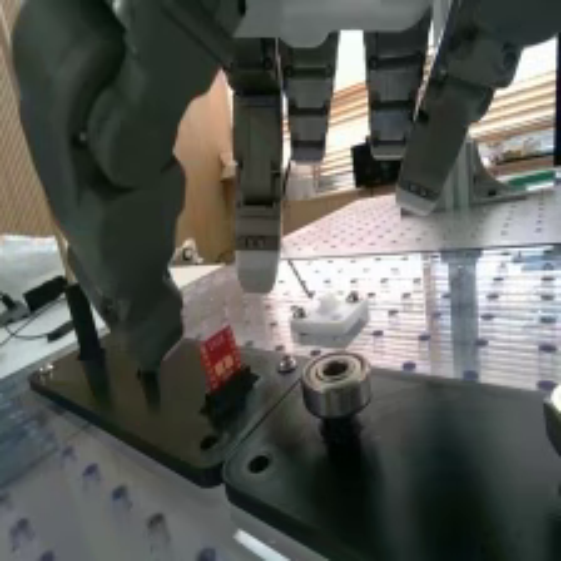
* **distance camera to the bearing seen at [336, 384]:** 11.1 cm
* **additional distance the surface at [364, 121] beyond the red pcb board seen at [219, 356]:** 262.6 cm
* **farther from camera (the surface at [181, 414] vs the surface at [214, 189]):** the surface at [214, 189]
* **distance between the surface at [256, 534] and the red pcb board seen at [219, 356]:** 6.6 cm
